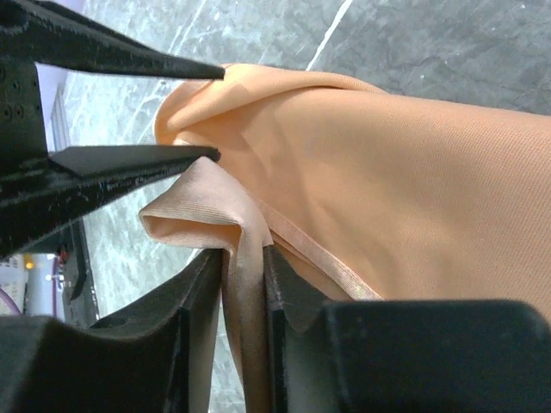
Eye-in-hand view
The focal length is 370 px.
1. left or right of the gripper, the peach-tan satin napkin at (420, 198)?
Right.
